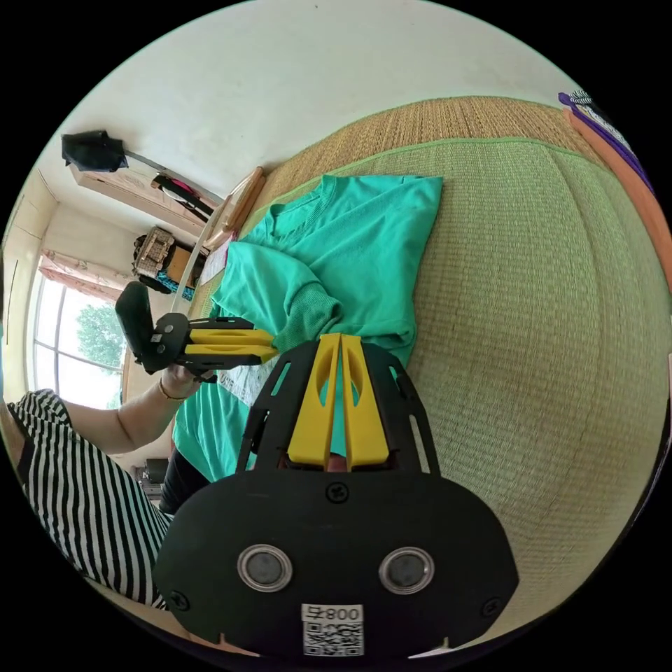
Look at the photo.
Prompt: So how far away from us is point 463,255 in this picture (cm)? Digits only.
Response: 18.2

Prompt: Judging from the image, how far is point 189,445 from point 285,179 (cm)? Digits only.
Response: 91.5

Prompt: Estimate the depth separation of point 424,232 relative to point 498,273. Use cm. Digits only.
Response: 5.0

